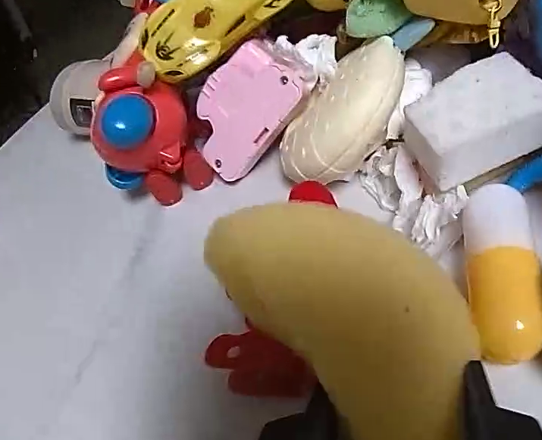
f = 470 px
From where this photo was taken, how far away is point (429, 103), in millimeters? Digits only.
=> 140
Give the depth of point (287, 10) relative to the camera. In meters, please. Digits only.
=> 0.208
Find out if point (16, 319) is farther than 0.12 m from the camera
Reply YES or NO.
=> YES
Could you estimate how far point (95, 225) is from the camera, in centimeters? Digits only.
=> 22.9
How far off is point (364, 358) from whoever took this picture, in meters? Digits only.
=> 0.098
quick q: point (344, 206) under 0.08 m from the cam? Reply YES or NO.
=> NO
